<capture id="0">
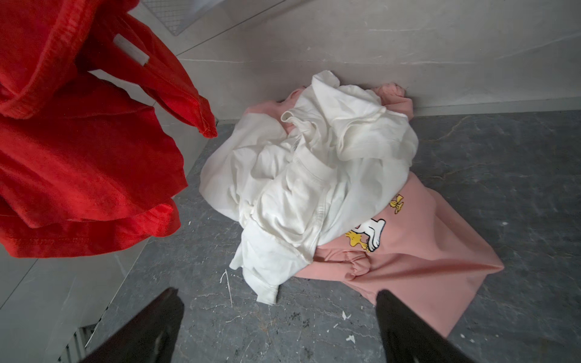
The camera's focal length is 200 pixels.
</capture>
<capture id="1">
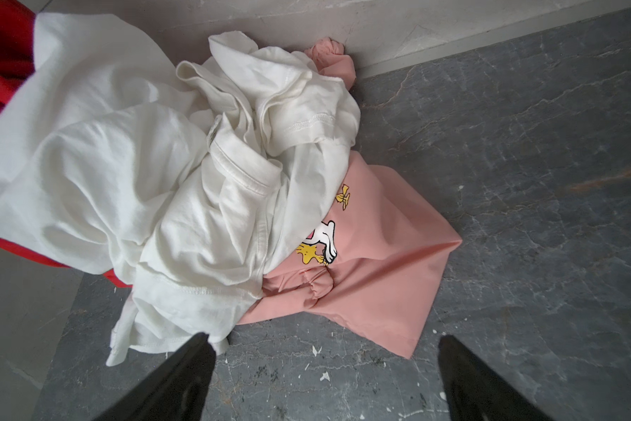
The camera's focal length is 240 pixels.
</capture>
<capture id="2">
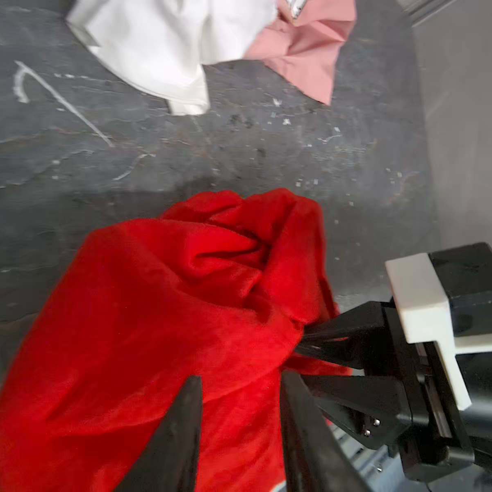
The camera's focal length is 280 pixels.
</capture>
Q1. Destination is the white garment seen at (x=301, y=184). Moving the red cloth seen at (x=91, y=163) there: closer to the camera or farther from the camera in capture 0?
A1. Farther.

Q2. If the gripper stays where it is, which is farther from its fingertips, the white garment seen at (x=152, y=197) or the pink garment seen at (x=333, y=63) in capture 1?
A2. The pink garment.

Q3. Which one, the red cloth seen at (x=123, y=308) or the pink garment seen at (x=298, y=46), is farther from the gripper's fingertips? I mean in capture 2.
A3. The pink garment.

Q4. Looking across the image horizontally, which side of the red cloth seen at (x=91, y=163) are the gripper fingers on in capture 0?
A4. Right.

